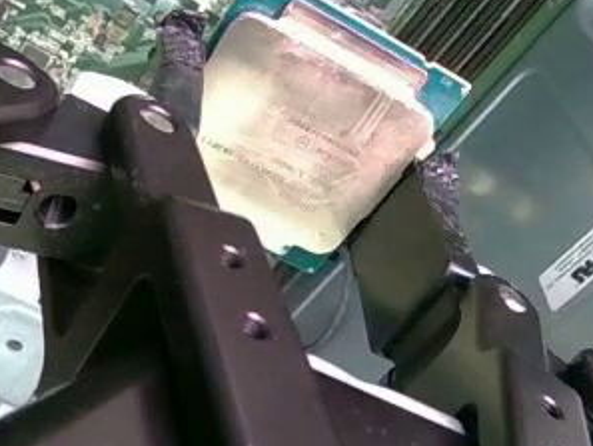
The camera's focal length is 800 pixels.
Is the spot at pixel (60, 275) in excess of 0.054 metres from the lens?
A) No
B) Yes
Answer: B
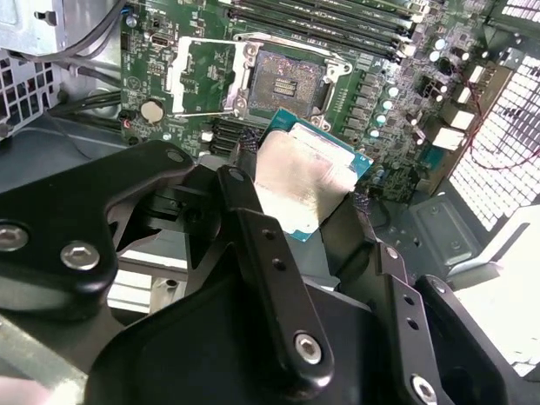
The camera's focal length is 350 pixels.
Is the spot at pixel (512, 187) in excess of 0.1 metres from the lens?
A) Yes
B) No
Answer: A
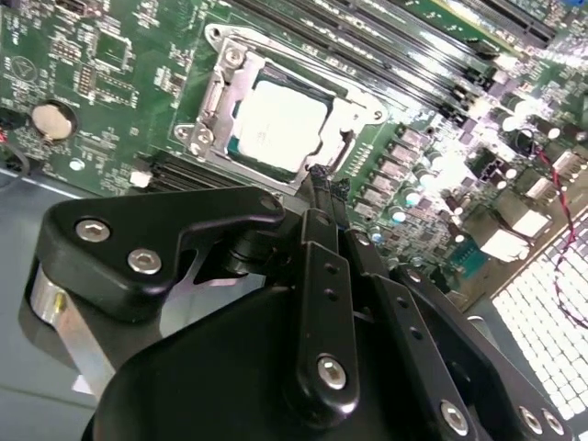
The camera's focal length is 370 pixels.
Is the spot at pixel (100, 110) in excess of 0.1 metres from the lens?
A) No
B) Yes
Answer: B
